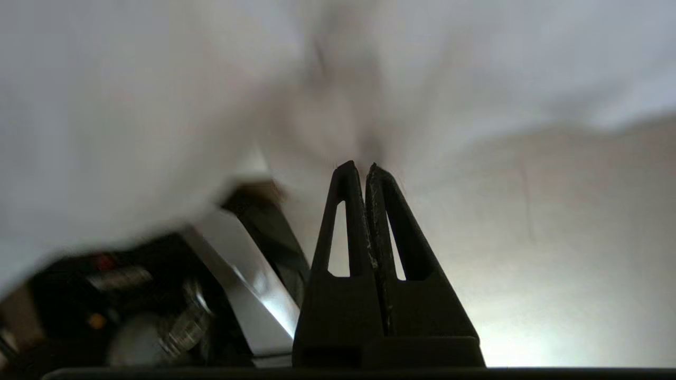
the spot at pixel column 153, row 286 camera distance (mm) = 608
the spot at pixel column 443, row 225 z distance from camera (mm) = 830
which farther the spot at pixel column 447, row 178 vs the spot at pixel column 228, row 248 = spot at pixel column 447, row 178
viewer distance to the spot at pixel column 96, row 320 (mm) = 634
